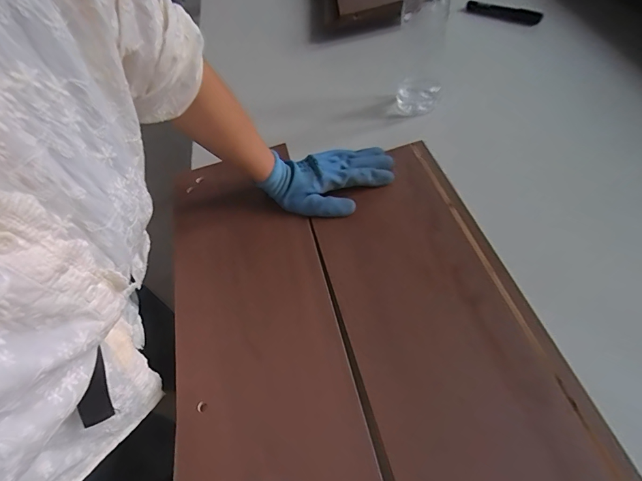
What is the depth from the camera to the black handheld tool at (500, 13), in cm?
71.4
